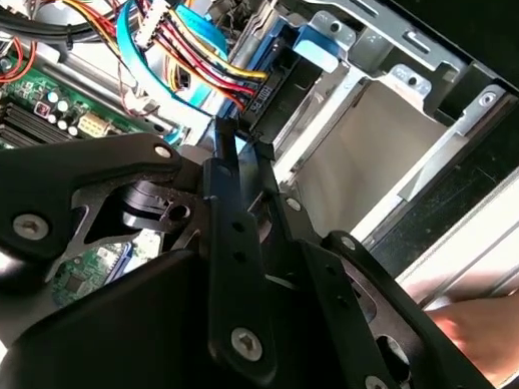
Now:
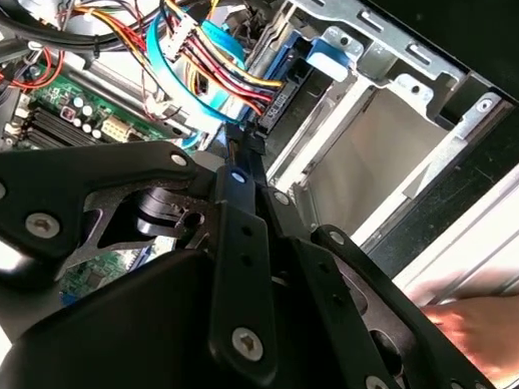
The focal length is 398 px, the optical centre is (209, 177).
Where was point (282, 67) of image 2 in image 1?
[266, 58]
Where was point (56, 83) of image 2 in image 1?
[29, 77]
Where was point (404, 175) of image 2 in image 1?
[399, 176]
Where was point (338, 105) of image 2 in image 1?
[327, 100]
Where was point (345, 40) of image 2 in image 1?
[335, 26]
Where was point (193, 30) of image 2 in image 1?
[166, 14]
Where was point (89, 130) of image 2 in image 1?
[65, 127]
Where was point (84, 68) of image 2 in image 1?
[59, 61]
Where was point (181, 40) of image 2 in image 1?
[153, 25]
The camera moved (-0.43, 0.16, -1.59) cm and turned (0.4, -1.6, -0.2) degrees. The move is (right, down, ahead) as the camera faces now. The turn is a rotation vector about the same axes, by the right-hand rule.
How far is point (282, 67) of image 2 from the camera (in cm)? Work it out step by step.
Same point in image 1: (266, 58)
Lens distortion: small
Without the rotation = (266, 58) rotated by (-0.4, 1.6, 0.2) degrees = (278, 61)
Disparity in y = 61 - 67 = -6 px, too small to triangulate
Depth ≈ 17.0 cm
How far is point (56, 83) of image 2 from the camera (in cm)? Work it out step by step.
Same point in image 1: (29, 77)
Lens distortion: small
Without the rotation = (29, 77) rotated by (-0.4, 1.6, 0.2) degrees = (43, 81)
Disparity in x = 43 - 56 = -13 px
Pixels from centre = 43 - 209 = -166 px
Depth = (focal length * move right - pixels from centre * move ahead) / disparity = (398 * (-0.43) - (-166) * (-1.59)) / (-13) = (-171.14 - 263.94) / (-13) = -435.08 / (-13) = 33.5 cm
